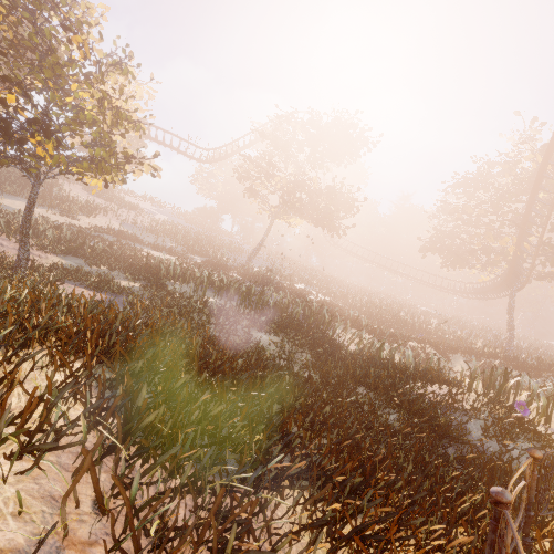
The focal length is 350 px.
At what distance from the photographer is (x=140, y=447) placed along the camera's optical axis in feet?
8.05

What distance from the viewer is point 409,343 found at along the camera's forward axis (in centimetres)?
2117

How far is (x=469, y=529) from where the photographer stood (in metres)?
4.14

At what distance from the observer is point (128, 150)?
9.12 m

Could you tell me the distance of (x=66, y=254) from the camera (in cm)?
1350

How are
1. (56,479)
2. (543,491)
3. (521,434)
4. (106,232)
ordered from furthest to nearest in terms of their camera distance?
(106,232), (521,434), (543,491), (56,479)

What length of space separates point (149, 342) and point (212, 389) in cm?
97

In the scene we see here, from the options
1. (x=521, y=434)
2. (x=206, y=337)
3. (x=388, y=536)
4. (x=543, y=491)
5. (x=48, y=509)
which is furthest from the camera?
(x=521, y=434)

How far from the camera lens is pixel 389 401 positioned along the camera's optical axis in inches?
309

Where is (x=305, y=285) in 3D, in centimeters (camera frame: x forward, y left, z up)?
(3625, -285, -83)

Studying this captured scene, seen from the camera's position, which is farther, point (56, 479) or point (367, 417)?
point (367, 417)

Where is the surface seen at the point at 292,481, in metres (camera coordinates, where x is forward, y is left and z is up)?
(3.41, -0.14, -1.93)

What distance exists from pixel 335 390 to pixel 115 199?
4059cm

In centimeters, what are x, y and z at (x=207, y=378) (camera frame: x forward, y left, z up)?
(426, 85, -121)

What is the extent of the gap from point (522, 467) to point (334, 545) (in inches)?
92.7

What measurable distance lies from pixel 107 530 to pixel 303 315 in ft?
51.8

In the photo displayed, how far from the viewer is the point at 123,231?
28.8m

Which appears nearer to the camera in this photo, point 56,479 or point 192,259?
point 56,479

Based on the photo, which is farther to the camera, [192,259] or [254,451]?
[192,259]

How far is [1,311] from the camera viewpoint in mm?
3758

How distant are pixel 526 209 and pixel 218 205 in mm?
45954

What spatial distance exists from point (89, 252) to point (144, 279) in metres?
2.69

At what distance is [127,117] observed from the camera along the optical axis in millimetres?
8977
